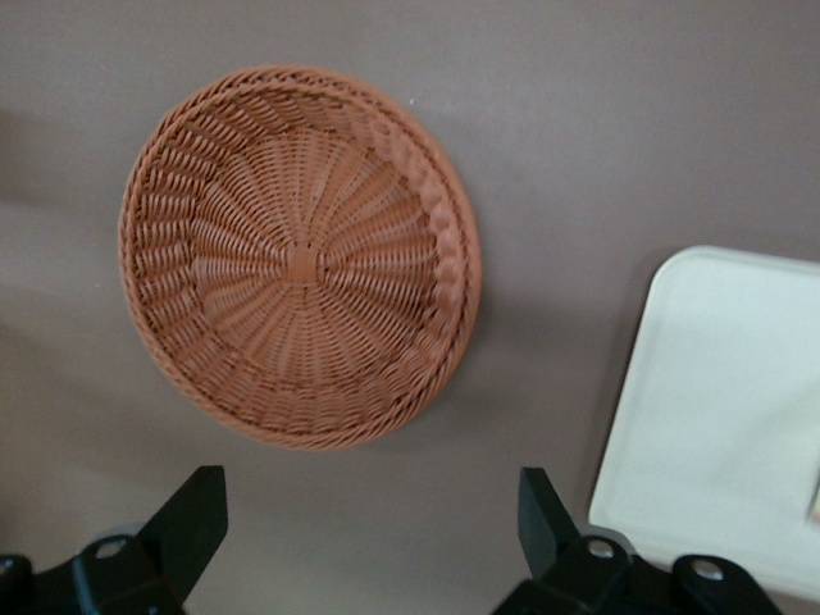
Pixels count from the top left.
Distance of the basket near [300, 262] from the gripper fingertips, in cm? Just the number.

28.4

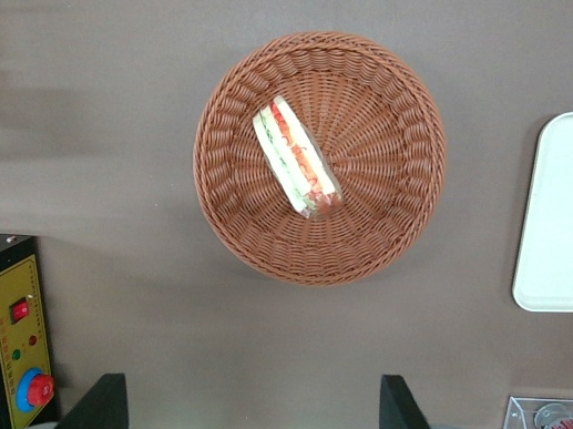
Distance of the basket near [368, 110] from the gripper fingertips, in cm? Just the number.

42.5

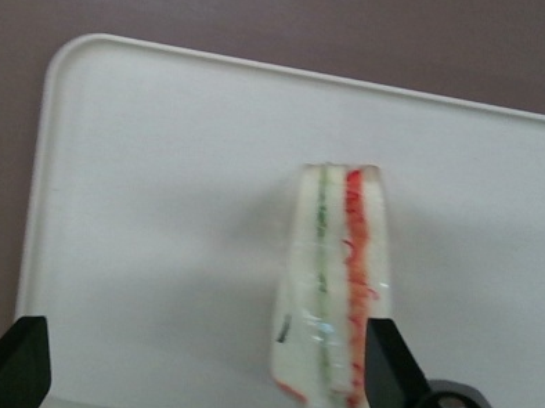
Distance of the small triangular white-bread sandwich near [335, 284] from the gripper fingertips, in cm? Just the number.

17.4

